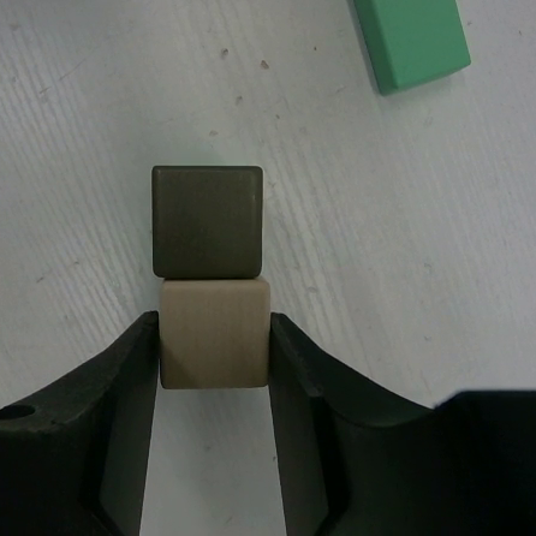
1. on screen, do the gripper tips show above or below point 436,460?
The gripper tips appear above point 436,460 in the image.
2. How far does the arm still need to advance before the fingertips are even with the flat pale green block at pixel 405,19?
8.7 cm forward.
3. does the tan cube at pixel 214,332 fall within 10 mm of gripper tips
No.
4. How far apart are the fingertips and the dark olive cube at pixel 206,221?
3.8 cm in a straight line.
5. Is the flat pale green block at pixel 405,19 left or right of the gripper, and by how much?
I'd say 6.6 cm right.
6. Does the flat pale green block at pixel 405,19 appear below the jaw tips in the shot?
No.
